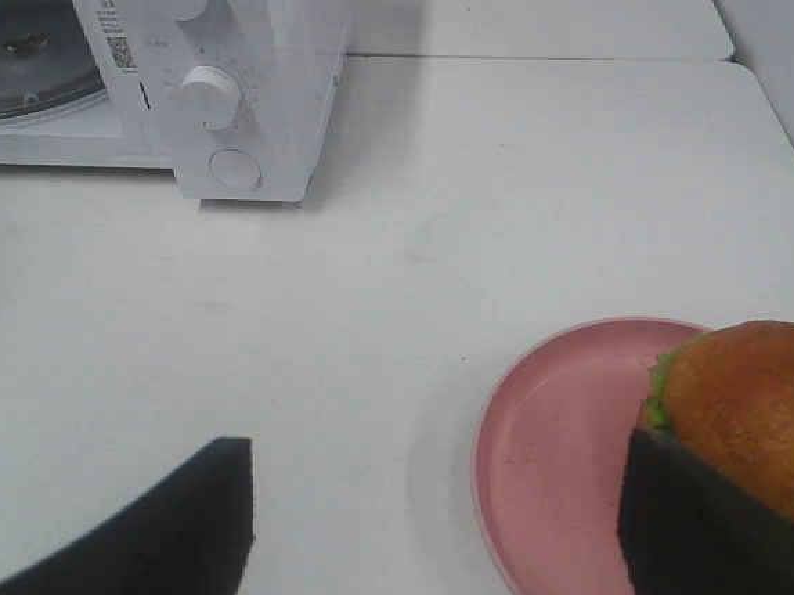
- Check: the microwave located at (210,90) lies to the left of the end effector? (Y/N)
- Y
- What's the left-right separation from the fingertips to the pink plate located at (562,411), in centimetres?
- right 7.8cm
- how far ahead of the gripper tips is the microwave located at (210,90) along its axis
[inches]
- approx. 14.1in
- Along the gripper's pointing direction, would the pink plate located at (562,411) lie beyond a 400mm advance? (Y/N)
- N
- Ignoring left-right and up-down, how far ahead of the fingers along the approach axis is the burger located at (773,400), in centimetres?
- approx. 14.5cm
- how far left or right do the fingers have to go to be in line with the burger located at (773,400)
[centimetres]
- right 13.9cm
